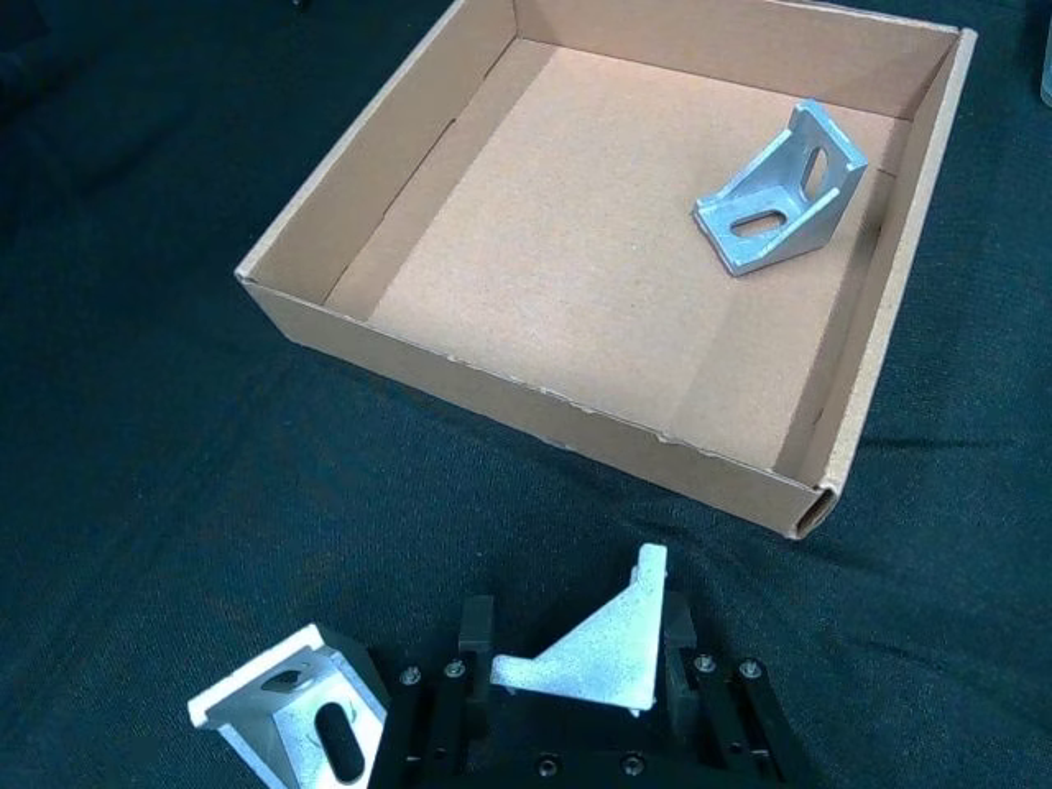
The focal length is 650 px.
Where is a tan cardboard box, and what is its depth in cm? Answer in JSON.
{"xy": [370, 224], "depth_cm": 26.7}
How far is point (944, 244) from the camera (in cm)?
24.4
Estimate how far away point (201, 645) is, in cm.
20.0
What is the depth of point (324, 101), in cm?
32.0
